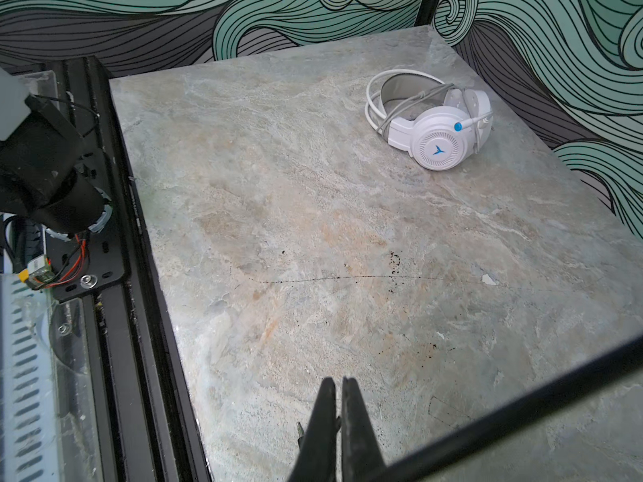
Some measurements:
Of the surface at [238, 440] and the surface at [501, 332], the camera is closer to the surface at [238, 440].
From the viewpoint of this photo, the surface at [302, 302] is 14 in away.
The 3D distance between the surface at [307, 195] and the surface at [477, 380] comes to 13 in.
The depth gap between the surface at [19, 139] and the farther surface at [379, 248] is 6 in.
The distance between the lens and the surface at [477, 380] is 13 in.
The surface at [307, 195] lies at roughly 16 in from the camera.
From the surface at [379, 248] to the surface at [19, 139] it is 15 in.
